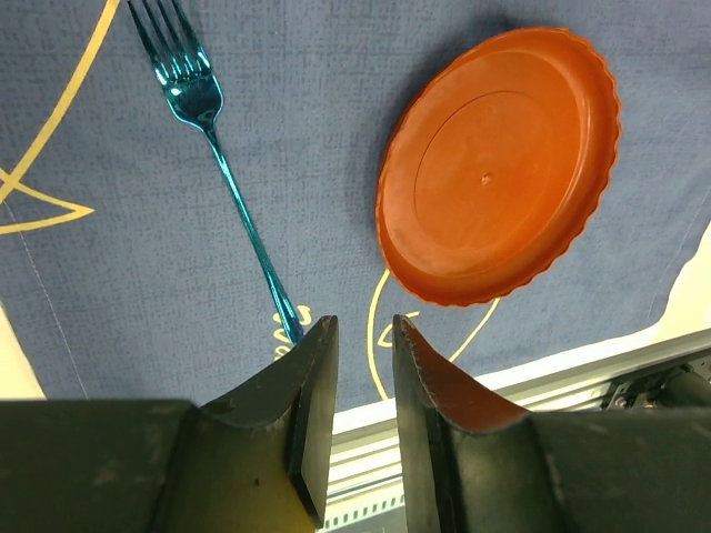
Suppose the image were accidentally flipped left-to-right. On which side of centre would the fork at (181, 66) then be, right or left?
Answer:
Right
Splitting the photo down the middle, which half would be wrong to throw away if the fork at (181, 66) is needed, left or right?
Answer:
Left
